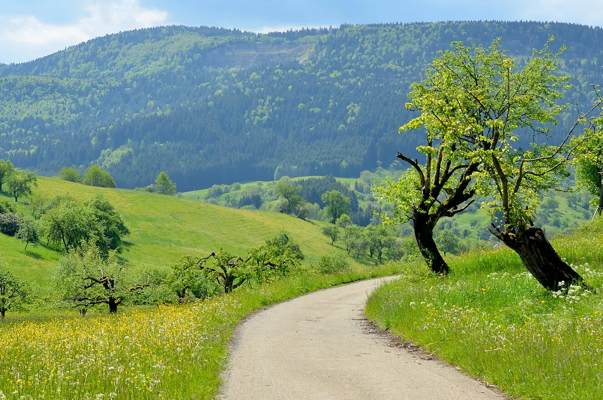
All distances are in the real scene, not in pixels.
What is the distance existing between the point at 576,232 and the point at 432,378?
104ft

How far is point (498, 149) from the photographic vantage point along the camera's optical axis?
18.9 metres

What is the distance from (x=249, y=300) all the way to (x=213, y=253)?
8787 mm

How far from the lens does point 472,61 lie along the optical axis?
91.7 feet

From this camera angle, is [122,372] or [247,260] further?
[247,260]

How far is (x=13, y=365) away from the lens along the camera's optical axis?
11.3m

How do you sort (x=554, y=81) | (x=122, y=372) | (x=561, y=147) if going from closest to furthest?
1. (x=122, y=372)
2. (x=561, y=147)
3. (x=554, y=81)

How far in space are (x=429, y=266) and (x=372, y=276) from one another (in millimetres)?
14947

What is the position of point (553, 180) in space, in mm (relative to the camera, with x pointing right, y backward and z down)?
(11044, -24710, -870)

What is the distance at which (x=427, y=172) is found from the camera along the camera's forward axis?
85.4 feet

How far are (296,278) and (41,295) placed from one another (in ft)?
129

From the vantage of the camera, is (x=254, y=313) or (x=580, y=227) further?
(x=580, y=227)

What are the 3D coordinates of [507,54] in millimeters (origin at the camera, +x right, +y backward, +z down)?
(9929, -26705, -7060)

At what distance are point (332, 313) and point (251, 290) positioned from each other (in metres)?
8.01

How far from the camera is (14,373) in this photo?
10166 millimetres

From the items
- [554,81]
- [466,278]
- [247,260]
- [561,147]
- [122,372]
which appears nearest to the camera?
[122,372]

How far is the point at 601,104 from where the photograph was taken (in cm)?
1510

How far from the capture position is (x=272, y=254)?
120 feet

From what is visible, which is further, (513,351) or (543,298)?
(543,298)

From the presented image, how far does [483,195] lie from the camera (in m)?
19.6

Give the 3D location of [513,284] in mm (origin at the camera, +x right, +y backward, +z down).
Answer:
(6592, -17626, 2604)

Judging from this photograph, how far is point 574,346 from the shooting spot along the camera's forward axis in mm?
10453

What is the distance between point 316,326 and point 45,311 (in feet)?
122
